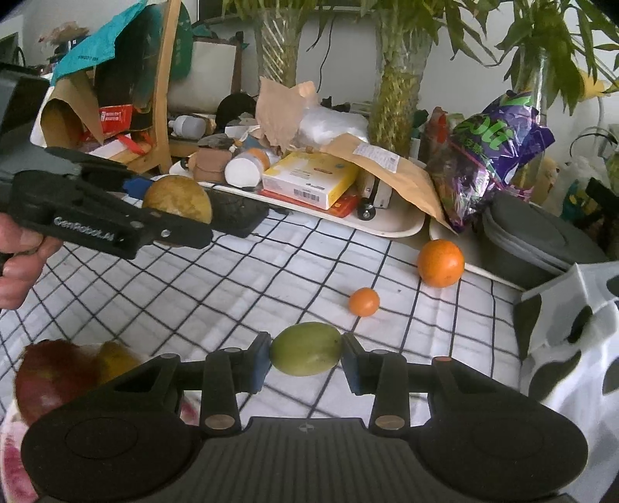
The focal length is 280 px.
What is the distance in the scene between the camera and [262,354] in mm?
116

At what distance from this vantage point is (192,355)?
22.3 centimetres

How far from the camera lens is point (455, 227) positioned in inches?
13.05

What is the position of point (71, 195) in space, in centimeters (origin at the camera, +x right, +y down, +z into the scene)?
(-12.3, -3.9, 11.1)

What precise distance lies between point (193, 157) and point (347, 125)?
0.262 metres

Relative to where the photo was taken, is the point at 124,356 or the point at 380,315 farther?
the point at 380,315

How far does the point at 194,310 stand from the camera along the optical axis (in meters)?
0.259

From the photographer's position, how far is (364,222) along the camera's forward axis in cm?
37.0

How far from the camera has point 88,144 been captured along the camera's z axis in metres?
0.636

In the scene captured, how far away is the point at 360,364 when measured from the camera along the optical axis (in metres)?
0.100

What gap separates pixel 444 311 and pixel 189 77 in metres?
0.976

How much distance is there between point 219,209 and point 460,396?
36.4 cm

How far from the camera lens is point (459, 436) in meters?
0.046

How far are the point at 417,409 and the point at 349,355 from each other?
12.5 centimetres

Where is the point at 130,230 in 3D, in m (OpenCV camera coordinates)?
(-0.087, -0.020, 0.125)

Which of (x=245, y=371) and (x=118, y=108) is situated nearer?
(x=245, y=371)

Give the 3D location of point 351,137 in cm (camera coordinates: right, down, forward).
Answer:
(6.9, -20.0, 40.6)

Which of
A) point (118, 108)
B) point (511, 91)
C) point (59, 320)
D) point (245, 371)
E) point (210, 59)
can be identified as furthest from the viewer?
point (210, 59)

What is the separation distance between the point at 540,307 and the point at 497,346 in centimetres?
6.8

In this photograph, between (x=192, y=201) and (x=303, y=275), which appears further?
(x=303, y=275)

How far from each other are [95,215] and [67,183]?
0.047m

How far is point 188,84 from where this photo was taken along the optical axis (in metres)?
0.759

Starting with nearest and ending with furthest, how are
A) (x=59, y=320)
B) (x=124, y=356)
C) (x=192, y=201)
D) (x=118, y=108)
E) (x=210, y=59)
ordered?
(x=124, y=356), (x=192, y=201), (x=59, y=320), (x=118, y=108), (x=210, y=59)
